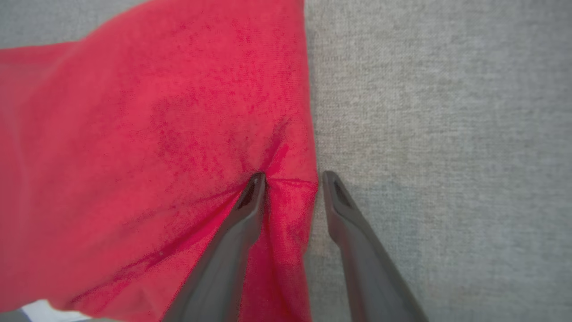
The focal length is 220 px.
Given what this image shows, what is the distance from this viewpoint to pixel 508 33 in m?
0.082

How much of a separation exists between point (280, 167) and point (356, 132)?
3.7cm

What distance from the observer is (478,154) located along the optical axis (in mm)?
84

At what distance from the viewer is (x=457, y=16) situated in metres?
0.086

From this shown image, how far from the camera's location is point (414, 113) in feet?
0.292

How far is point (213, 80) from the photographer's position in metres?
0.104

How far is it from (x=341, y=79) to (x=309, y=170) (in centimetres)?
4.2

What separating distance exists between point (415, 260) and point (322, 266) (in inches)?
1.52

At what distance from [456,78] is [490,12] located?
0.103 ft

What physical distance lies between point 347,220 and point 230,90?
0.255 feet

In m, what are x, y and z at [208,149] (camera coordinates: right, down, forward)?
(-0.037, -0.005, 0.107)

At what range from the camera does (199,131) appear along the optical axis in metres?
0.106

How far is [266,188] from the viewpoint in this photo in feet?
0.344

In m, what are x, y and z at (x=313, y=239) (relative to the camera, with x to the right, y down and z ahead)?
(0.013, 0.037, 0.102)

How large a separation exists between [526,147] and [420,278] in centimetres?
6.6

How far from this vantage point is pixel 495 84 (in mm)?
83

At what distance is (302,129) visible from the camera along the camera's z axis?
99mm

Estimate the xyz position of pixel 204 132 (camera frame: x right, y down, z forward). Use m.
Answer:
(-0.039, -0.013, 0.107)
